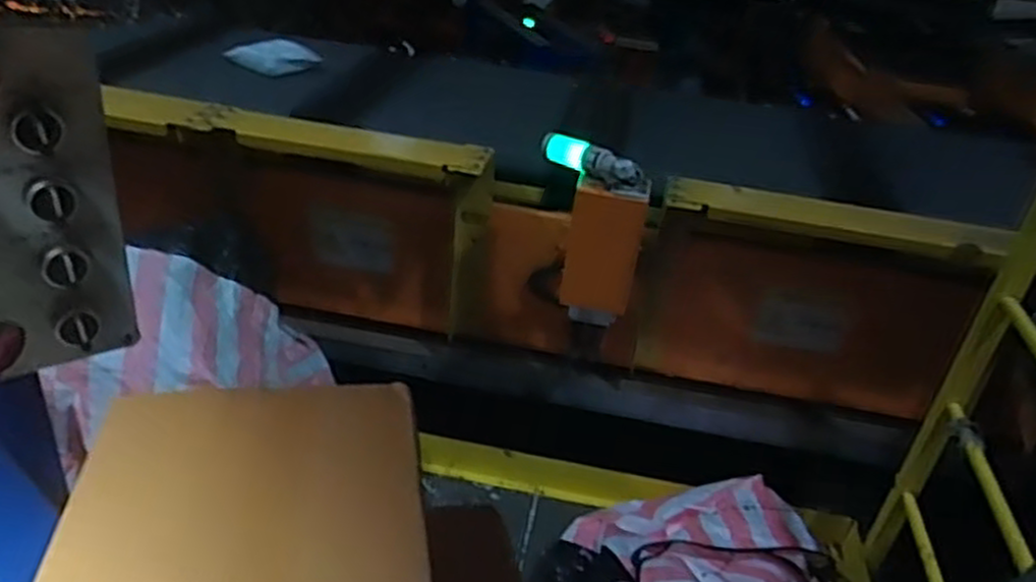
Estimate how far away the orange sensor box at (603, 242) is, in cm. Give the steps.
Opposite edges: (616, 190), (587, 323)
True size ≈ 25.9 cm
Size in the image = √((616 - 587)² + (323 - 190)²) = 136 px
Focal length ≈ 800 px
Distance from the camera = focal length × true size / size in the image = 800 × 25.9 / 136 = 152.4 cm
